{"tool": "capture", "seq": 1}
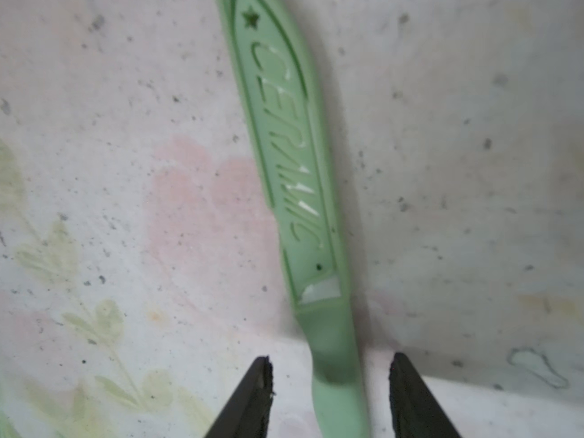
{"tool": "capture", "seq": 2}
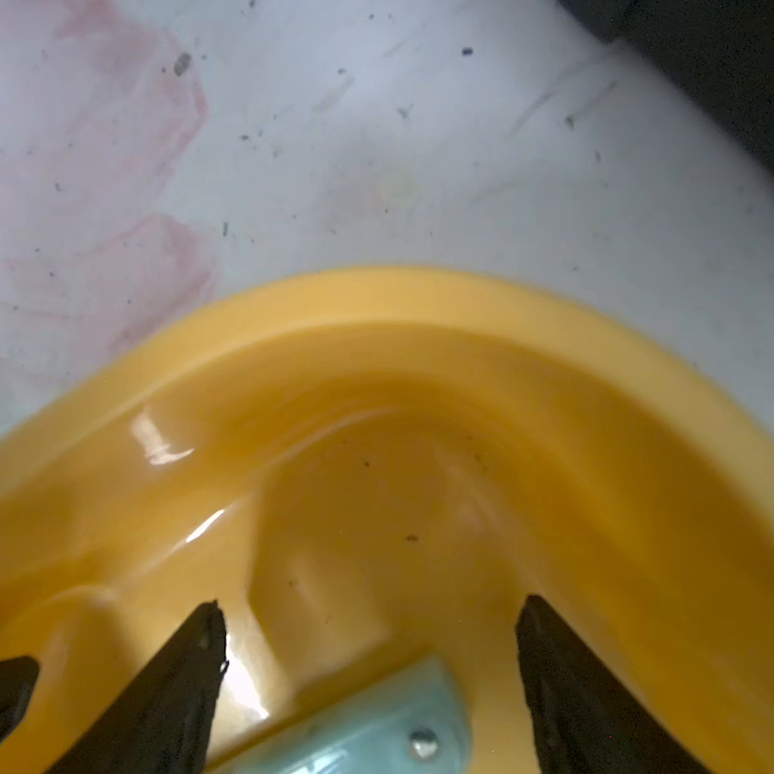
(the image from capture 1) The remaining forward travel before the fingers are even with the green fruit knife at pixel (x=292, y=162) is 0.8 cm.
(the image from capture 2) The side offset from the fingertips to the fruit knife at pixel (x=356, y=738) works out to 0.2 cm to the left.
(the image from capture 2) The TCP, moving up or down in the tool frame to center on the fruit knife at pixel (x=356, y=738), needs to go 2.6 cm down.
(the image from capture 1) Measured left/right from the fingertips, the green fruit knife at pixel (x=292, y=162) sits 0.9 cm to the left.
